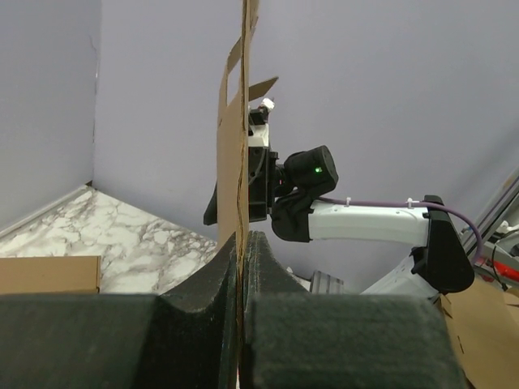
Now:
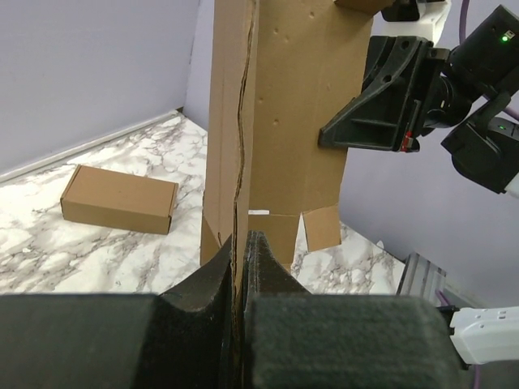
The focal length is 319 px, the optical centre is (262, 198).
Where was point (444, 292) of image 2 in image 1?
hidden
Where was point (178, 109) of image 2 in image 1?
[88, 184]
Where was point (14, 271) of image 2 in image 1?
out of view
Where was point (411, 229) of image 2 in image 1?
[309, 252]
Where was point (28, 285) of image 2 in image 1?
out of view
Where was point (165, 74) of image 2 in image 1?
[71, 155]
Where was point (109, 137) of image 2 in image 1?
[20, 223]
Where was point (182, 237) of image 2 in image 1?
hidden
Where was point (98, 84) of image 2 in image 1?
[4, 177]
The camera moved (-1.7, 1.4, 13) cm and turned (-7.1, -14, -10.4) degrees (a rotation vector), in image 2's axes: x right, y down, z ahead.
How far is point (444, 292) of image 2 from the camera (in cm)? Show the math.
Same point in image 1: hidden, so can't triangulate
Depth ≈ 72.3 cm
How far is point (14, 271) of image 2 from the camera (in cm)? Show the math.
Same point in image 1: out of view, so can't triangulate
Depth ≈ 46.8 cm
